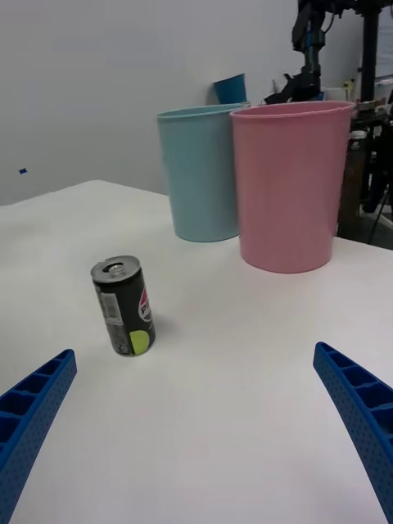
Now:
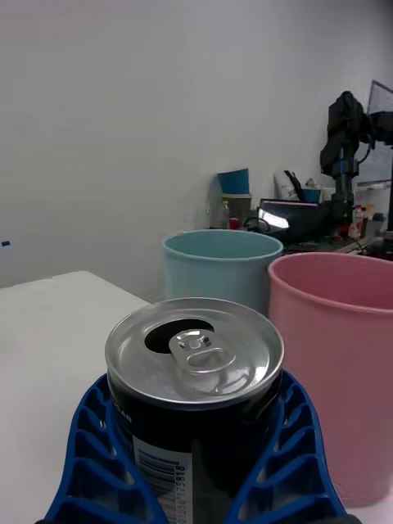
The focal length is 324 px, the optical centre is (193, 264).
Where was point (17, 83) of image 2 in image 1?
out of view
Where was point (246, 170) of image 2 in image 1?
[241, 76]
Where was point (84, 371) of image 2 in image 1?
[109, 233]
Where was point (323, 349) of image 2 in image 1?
[264, 153]
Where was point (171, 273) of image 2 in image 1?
[163, 135]
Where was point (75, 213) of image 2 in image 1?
[80, 135]
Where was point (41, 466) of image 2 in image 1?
[88, 276]
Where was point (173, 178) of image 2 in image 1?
[169, 92]
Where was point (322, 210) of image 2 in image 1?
[292, 83]
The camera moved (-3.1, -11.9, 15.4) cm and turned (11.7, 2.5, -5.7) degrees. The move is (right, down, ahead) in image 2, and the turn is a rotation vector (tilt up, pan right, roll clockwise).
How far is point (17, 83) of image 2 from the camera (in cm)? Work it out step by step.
Same point in image 1: out of view, so can't triangulate
Depth by eye ≈ 117.7 cm
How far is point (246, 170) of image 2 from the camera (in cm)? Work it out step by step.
Same point in image 1: (241, 76)
Lens distortion: small
Corrected for the turn = (241, 76) rotated by (-11.7, -2.5, 5.7) degrees = (237, 161)
Disparity in x = 237 − 246 = -9 px, too small to triangulate
Depth by eye ≈ 198.5 cm
